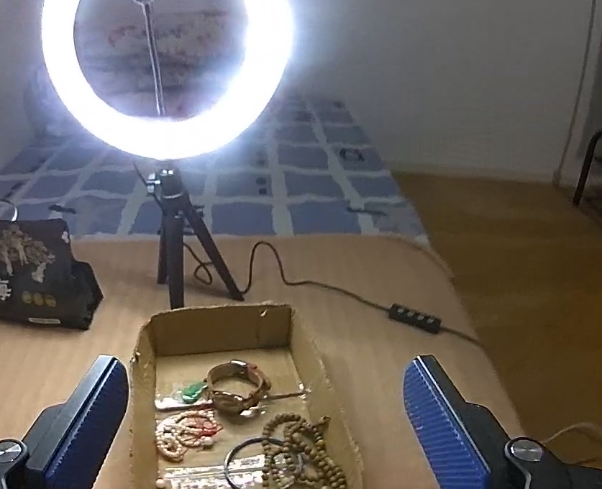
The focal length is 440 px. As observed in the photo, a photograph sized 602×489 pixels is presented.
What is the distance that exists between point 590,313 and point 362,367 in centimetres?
102.2

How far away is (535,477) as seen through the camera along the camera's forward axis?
7.0 cm

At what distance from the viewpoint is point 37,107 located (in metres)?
1.089

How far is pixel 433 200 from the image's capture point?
5.506 ft

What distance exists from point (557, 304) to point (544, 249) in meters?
0.323

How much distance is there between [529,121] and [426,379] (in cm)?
205.1

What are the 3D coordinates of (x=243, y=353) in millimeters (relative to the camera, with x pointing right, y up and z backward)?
(-65, -125, -493)

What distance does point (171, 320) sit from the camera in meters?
0.458

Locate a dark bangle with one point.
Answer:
[257,467]

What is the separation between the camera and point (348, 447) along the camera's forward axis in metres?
0.339

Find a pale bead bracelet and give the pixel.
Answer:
(185,431)

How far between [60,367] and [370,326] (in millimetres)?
384

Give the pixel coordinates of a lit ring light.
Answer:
(167, 32)

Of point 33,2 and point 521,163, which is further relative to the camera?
point 521,163

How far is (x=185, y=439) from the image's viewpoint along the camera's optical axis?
0.381 m

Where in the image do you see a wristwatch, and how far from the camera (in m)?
[236, 388], 0.444 m

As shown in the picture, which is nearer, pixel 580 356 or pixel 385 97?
pixel 580 356

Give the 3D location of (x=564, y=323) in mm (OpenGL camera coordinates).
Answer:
(748, -222, -1080)

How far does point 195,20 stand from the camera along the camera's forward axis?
1080 millimetres

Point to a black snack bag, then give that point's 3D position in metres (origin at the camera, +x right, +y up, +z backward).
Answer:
(13, 273), at (-0.361, -0.037, -0.473)

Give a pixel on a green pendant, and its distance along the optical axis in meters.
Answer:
[193,393], 0.424 meters

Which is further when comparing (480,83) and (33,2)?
(480,83)

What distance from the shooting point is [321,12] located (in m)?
1.492
